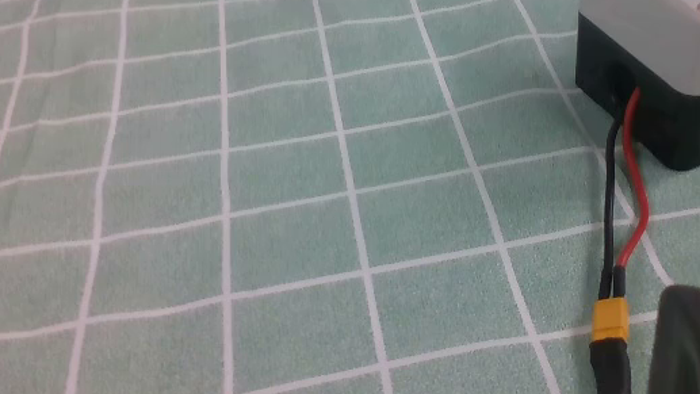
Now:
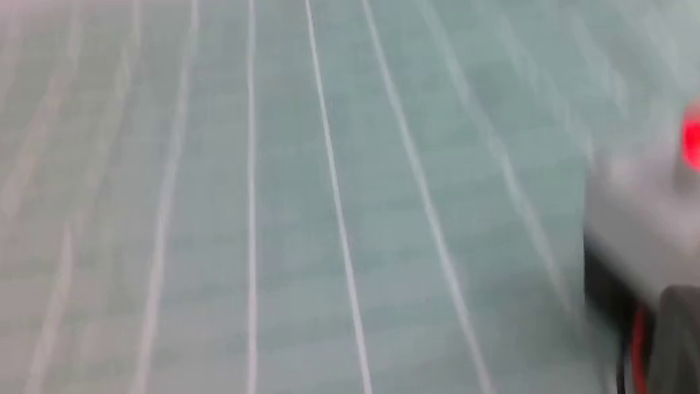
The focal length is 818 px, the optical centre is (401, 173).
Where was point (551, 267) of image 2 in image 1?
[542, 49]
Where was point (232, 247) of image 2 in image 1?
[203, 34]
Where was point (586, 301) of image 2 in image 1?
[578, 80]
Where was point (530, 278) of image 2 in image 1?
[518, 61]
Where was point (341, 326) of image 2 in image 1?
[322, 112]
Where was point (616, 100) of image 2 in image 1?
out of view
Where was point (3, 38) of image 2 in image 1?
out of view
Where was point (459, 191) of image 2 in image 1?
out of view
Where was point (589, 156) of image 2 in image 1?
out of view
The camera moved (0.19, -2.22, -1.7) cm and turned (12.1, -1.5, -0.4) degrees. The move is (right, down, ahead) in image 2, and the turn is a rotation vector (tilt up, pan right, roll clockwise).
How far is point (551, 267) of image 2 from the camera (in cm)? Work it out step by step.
Match in image 1: (542, 49)
Lens distortion: small
Without the rotation = (542, 49) rotated by (-12.1, 1.5, 0.4) degrees = (563, 224)
Disparity in y = 224 - 267 = -43 px
Pixels from centre = 224 - 173 = 51 px
Depth = (focal length * move down - pixels from centre * move ahead) / disparity = (818 * (-2.22) - 51 * (-1.7)) / (-43) = (-1815.96 - (-86.7)) / (-43) = -1729.26 / (-43) = 40.2 cm
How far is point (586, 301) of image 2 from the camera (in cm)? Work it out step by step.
Match in image 1: (578, 80)
Lens distortion: small
Without the rotation = (578, 80) rotated by (-12.1, 1.5, 0.4) degrees = (600, 255)
Disparity in y = 255 - 301 = -46 px
Pixels from centre = 255 - 173 = 82 px
Depth = (focal length * move down - pixels from centre * move ahead) / disparity = (818 * (-2.22) - 82 * (-1.7)) / (-46) = (-1815.96 - (-139.4)) / (-46) = -1676.56 / (-46) = 36.4 cm
